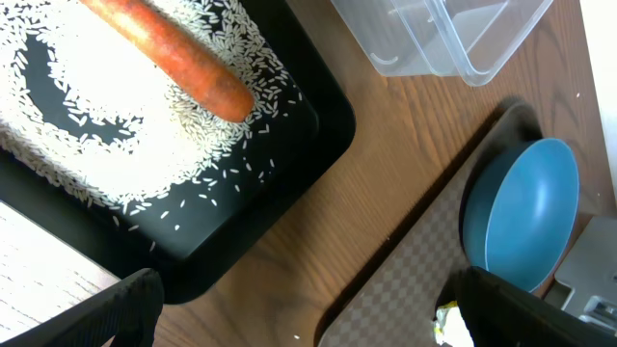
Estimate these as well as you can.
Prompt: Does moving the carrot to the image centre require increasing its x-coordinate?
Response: yes

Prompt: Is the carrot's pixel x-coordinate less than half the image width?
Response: yes

